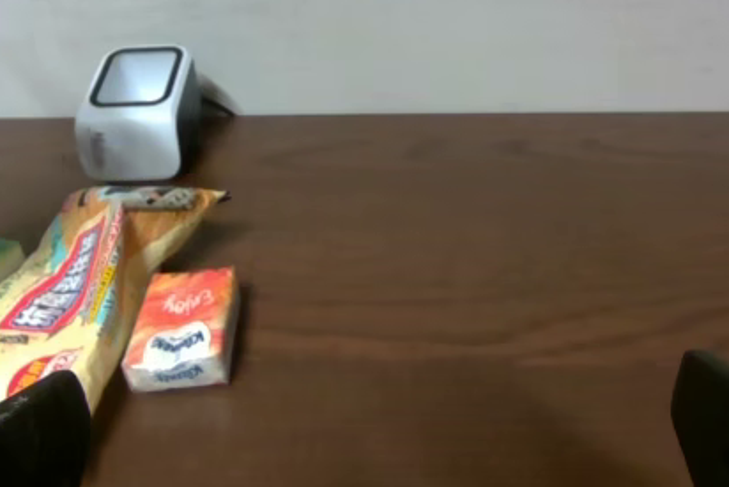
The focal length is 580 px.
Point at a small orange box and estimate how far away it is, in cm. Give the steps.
Pixel: (179, 353)
Opposite edges: (134, 334), (234, 325)
Size in the image = sqrt((234 - 134)**2 + (334 - 325)**2) = 100 px
Actual size ~ 5.2 cm
Distance = focal length * actual size / size in the image = 580 * 5.2 / 100 = 30.2 cm
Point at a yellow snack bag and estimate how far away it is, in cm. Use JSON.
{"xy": [48, 324], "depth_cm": 30.1}
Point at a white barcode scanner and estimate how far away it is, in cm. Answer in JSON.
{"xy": [138, 112], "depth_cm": 47.6}
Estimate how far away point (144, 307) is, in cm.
31.8
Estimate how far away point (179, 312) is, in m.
0.313
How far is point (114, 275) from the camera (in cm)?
31.2
